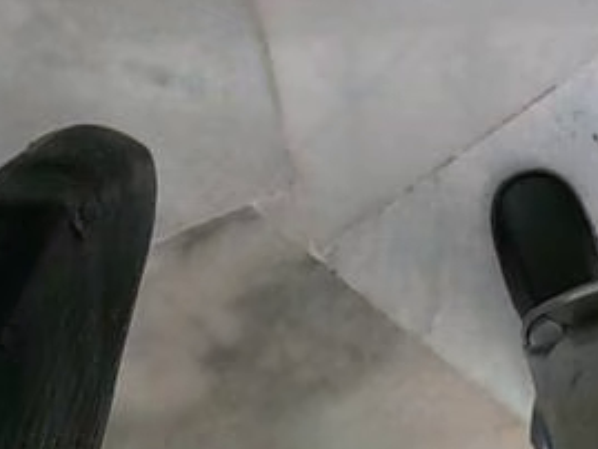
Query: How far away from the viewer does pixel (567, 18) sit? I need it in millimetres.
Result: About 604 mm.
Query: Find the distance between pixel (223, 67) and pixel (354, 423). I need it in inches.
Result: About 10.9 in.
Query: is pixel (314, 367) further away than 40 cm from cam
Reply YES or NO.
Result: YES.
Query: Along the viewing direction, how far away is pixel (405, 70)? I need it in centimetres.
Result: About 63.2 cm.
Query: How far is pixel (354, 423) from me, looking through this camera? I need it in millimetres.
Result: About 688 mm.
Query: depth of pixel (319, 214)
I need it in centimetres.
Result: About 66.3 cm.
